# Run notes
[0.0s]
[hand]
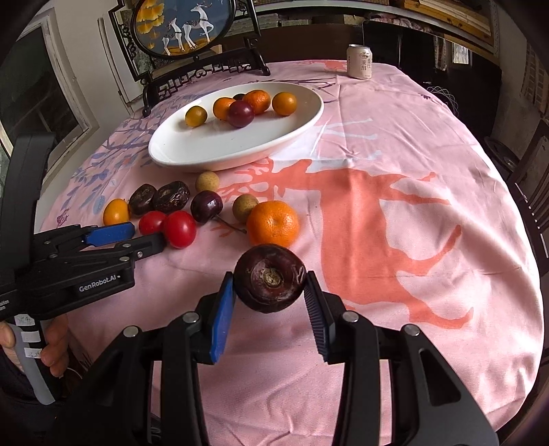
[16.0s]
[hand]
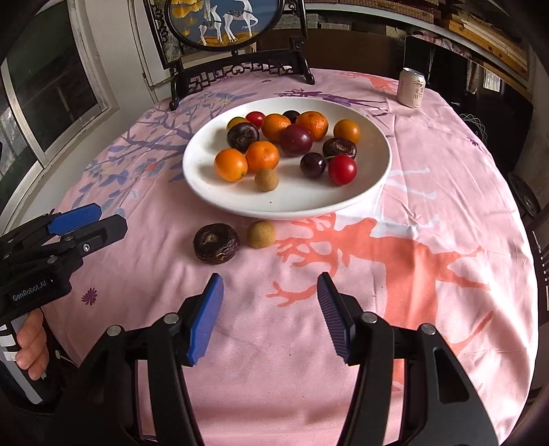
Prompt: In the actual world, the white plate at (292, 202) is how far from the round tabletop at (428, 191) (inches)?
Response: approx 6.8 inches

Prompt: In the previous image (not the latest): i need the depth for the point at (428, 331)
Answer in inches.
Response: That's 3.8 inches.

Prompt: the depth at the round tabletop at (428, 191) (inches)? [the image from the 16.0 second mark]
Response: Approximately 8.1 inches.

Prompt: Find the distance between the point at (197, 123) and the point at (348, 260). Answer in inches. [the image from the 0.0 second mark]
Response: 11.9 inches or so.

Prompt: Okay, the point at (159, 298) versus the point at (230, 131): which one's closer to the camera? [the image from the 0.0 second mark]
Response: The point at (159, 298) is nearer the lens.

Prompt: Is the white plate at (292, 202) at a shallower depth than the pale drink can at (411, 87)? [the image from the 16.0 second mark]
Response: yes

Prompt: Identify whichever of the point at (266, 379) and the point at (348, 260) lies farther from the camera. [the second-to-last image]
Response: Farther: the point at (348, 260)

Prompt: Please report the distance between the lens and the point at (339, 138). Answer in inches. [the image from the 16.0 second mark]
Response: Its depth is about 9.1 inches.

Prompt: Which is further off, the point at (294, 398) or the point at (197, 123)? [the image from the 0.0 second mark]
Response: That would be the point at (197, 123).

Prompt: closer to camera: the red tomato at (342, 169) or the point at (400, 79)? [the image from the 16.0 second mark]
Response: The red tomato at (342, 169) is closer to the camera.

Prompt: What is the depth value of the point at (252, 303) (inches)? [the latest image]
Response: Around 6.4 inches.

